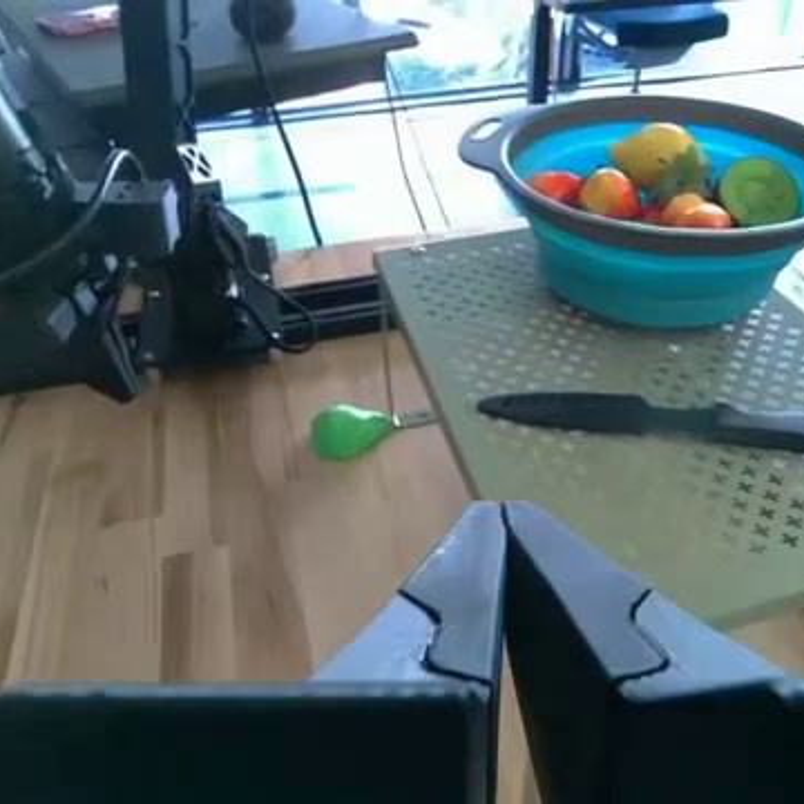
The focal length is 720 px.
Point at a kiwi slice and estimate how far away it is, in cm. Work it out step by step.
Pixel: (755, 182)
Endpoints: (719, 195), (797, 186)
Span in the image = sqrt((797 - 719)**2 + (195 - 186)**2) = 79 px
Real span ~ 4.8 cm
Depth = focal length * real span / span in the image = 720 * 4.8 / 79 = 43.7 cm
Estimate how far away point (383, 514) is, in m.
0.511
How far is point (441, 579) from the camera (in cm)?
7.6
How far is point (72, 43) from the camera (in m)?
0.959
